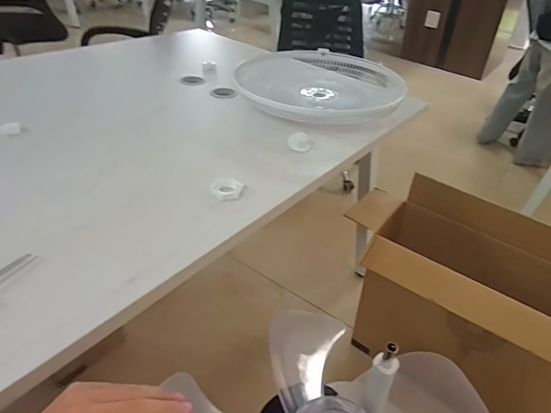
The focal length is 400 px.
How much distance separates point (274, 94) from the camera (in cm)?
109.2

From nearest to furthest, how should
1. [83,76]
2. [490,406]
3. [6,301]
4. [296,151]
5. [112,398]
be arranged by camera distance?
[112,398], [6,301], [296,151], [490,406], [83,76]

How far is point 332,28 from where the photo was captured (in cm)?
221.3

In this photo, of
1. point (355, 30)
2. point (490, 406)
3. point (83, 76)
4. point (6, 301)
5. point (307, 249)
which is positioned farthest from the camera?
point (355, 30)

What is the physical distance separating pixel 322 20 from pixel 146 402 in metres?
2.212

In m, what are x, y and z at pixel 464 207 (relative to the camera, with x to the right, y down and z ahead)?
(0.577, 0.002, 1.151)

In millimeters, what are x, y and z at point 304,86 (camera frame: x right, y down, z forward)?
(83, -337, 1110)

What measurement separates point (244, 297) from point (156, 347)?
32.9 cm

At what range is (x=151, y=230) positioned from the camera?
2.028ft

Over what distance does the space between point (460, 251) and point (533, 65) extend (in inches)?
74.13

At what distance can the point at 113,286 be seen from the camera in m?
0.553

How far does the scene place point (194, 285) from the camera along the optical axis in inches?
59.02

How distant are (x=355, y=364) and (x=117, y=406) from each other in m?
0.980

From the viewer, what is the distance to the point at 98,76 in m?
1.442

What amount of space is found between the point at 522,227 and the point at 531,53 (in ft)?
5.962

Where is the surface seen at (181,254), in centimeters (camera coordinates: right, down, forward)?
(-13.1, 6.8, 60.3)

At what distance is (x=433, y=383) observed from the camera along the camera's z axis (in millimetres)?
1033

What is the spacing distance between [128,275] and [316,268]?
1.194 m

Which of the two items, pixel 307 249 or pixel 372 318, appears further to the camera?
pixel 307 249

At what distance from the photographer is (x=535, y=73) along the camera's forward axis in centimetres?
233.2

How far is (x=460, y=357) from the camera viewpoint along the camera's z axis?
3.508 feet

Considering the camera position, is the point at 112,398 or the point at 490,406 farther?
the point at 490,406

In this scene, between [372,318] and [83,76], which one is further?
[83,76]
